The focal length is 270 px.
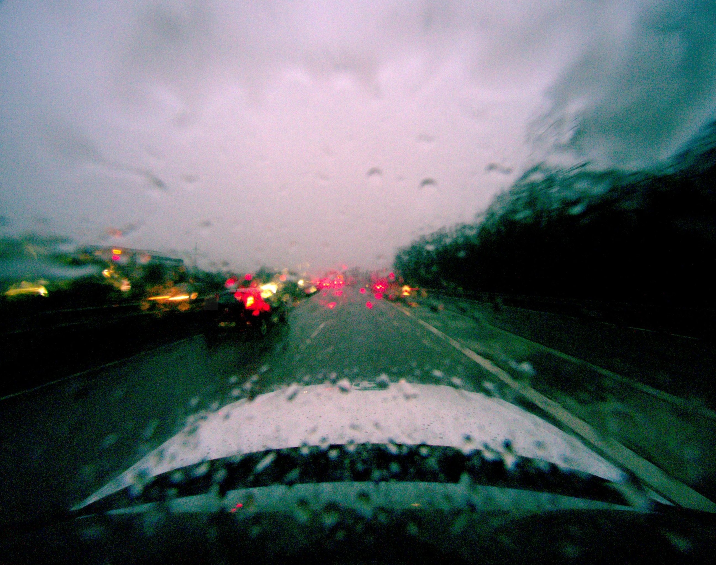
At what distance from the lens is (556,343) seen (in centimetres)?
638

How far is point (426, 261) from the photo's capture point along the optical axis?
68.2ft

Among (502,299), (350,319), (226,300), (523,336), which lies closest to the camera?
(226,300)

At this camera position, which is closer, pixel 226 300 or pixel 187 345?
pixel 187 345

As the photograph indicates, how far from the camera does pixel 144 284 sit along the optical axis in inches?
982

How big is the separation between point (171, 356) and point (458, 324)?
8.25 meters

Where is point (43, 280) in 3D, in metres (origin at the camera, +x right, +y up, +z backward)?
(-54.15, 0.13, -45.41)

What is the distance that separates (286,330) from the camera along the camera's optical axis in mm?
8849

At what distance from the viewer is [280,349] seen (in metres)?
6.14

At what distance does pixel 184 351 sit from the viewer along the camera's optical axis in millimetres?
5910

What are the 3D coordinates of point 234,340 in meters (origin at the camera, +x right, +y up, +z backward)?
(-2.99, -1.38, -6.22)

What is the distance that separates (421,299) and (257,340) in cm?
1557

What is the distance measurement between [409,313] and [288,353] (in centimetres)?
1599

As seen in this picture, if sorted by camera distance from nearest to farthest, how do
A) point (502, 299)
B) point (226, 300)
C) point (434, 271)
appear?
point (226, 300) → point (434, 271) → point (502, 299)

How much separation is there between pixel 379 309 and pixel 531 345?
15196 millimetres

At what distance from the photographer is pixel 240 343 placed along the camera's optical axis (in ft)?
21.2

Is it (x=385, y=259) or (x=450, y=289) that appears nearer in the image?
(x=385, y=259)

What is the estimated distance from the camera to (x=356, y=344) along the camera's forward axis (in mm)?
6580

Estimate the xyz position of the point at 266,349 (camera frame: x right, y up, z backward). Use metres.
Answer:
(-2.24, -1.57, -6.20)

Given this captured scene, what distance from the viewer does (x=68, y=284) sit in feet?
144

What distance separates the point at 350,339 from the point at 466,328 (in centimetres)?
387

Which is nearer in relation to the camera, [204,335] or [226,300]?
[204,335]

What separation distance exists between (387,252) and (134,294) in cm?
2259
